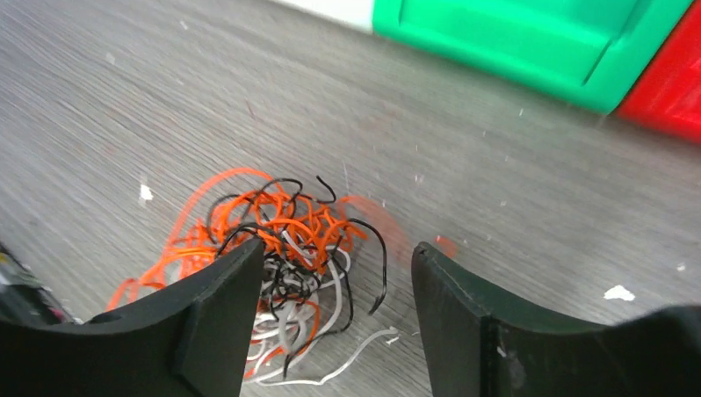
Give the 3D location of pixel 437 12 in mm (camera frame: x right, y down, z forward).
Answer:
(40, -87, 178)

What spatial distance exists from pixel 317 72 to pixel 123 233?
6.76 inches

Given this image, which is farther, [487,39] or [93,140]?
[93,140]

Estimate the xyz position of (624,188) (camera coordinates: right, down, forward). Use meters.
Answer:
(0.128, -0.005, 0.180)

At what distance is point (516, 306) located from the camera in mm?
83

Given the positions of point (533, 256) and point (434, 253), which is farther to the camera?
point (533, 256)

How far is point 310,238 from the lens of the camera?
0.186 metres

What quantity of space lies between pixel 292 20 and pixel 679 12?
0.656ft

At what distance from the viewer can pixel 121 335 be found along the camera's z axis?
0.183ft

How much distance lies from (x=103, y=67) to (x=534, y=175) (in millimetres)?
319

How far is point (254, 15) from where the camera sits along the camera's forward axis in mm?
261

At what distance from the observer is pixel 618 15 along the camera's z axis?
155 mm

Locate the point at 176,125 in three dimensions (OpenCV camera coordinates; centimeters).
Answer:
(-12.2, -5.1, 26.2)

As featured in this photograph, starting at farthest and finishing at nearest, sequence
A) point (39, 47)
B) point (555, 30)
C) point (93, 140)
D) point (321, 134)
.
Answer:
point (39, 47) → point (93, 140) → point (321, 134) → point (555, 30)

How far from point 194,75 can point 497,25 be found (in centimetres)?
20.0

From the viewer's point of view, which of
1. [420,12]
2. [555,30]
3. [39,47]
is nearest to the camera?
[555,30]

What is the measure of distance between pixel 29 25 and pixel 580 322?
0.454 meters

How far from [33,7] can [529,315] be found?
45.5 centimetres

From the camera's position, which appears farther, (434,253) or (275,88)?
(275,88)

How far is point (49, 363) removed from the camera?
0.149 feet

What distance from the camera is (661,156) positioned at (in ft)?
0.584

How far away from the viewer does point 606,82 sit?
0.157 metres

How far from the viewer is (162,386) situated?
0.221ft
